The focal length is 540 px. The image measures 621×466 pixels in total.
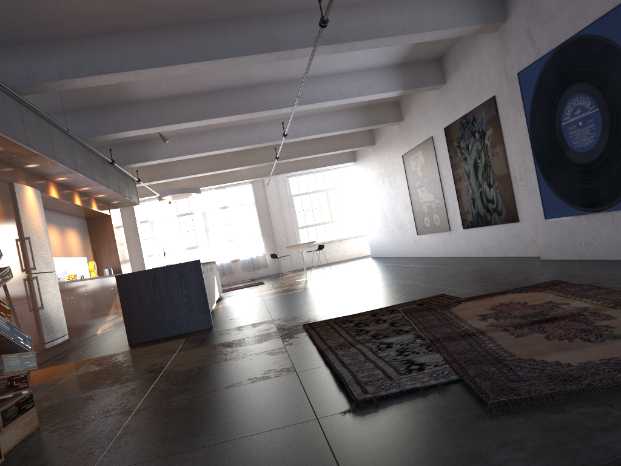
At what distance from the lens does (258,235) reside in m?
21.1

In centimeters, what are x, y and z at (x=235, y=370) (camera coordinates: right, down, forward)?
(-77, 100, 426)

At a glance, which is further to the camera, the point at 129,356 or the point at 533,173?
the point at 533,173

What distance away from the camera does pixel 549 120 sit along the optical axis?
23.3 feet

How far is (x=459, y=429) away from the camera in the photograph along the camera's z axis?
2209mm

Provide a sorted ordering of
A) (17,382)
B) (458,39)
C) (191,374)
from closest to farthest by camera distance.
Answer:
(17,382), (191,374), (458,39)

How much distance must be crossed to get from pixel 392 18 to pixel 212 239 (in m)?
14.9

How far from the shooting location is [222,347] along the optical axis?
549 cm

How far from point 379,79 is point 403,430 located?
8.98m

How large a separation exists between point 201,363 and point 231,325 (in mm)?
2422

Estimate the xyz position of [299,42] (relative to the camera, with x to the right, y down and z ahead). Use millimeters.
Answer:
(-451, -2701, 7187)

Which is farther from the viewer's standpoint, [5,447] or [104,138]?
[104,138]

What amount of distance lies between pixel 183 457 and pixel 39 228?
636 cm

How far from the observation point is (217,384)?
3893mm

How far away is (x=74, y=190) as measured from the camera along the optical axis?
1001cm

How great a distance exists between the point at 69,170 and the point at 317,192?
14.0 meters

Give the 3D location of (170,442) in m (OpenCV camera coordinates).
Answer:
(-0.84, 1.02, 2.78)

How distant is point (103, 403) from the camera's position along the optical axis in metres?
3.98

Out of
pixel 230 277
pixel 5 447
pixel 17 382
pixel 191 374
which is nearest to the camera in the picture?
pixel 5 447

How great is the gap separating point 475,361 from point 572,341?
0.59m

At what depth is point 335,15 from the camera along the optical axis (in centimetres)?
728

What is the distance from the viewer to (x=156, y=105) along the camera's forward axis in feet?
31.7

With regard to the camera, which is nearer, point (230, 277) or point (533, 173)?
point (533, 173)
